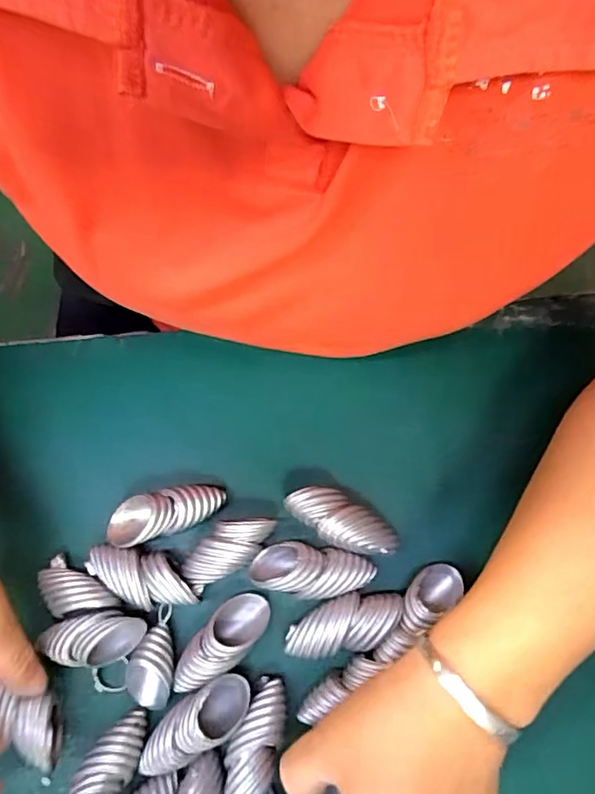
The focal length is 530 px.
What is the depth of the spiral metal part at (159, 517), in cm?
30.1
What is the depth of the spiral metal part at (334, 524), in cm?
29.7
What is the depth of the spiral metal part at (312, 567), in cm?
29.2
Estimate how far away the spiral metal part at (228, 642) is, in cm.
28.4
